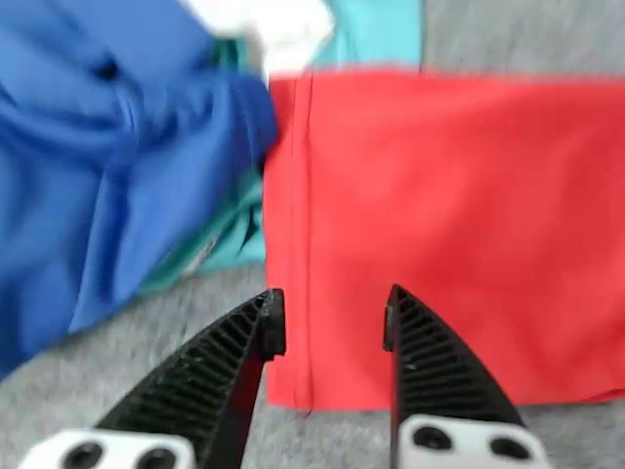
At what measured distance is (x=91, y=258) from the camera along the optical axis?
154 millimetres

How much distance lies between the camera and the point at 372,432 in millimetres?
193

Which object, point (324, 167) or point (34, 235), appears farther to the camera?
point (324, 167)

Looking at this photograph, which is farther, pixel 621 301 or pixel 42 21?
pixel 621 301

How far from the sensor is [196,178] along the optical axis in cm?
15.5

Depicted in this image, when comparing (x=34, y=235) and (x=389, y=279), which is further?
(x=389, y=279)

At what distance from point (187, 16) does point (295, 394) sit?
151mm

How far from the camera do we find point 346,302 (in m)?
0.188

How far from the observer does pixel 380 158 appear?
188 mm

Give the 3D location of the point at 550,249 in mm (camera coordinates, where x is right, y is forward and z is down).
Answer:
(106, 190, 9)

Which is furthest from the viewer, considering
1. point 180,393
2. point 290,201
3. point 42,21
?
point 290,201

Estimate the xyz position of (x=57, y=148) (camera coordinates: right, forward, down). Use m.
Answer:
(-0.078, 0.142, -0.026)

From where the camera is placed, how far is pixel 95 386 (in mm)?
193

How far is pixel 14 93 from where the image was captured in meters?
0.135

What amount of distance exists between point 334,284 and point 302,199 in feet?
0.126

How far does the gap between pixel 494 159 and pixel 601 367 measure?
0.099 metres

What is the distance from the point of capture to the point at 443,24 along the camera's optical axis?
0.656ft

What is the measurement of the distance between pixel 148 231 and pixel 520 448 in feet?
0.419

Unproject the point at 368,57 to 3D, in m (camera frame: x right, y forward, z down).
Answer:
(0.030, 0.195, -0.075)

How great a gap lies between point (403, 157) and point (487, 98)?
0.142ft

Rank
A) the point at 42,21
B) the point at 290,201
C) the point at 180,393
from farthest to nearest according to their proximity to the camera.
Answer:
the point at 290,201, the point at 42,21, the point at 180,393

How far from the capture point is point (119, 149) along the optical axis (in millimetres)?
144

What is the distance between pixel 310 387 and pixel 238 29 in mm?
148
